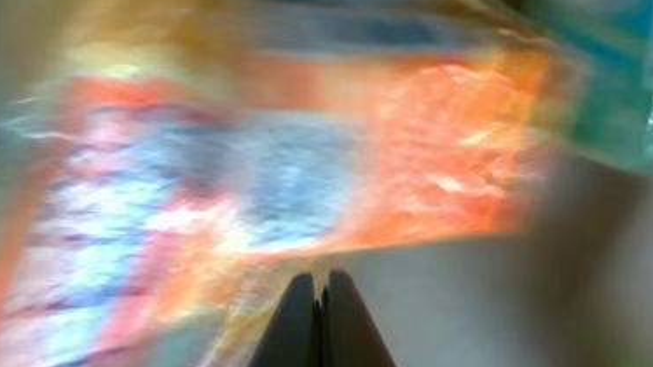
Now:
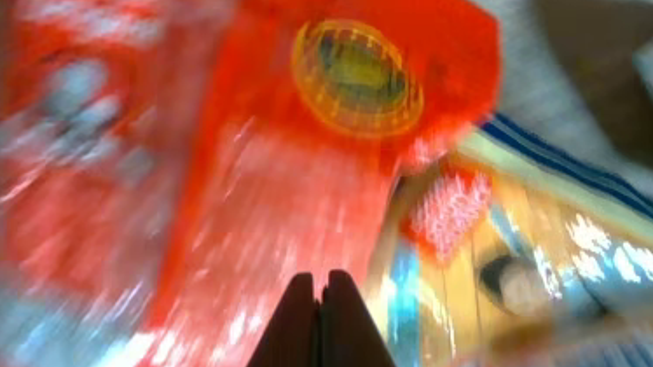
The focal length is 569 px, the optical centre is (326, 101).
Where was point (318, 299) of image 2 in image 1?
on the gripper
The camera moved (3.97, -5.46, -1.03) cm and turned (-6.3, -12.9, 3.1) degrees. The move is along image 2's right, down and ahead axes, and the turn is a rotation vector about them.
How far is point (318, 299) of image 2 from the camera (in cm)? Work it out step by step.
Same point in image 1: it moves with the camera, so can't triangulate
Depth by eye ≈ 8.2 cm
